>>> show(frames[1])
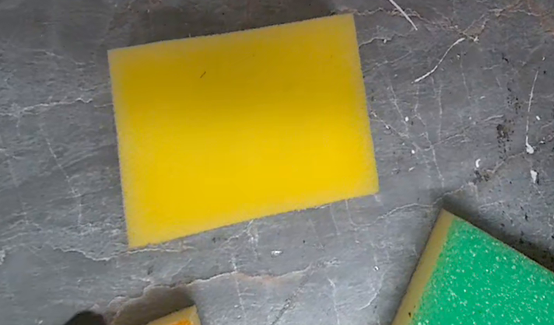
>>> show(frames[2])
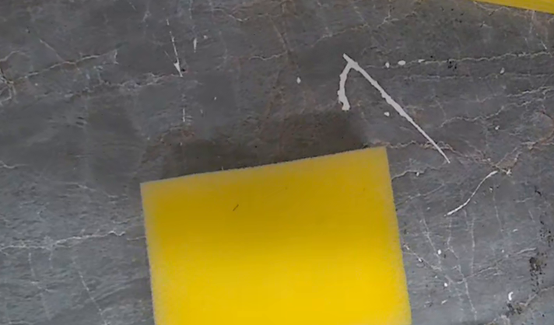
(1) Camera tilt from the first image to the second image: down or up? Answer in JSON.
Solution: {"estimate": "up"}
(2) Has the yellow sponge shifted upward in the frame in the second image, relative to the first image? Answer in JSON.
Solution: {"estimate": "no"}
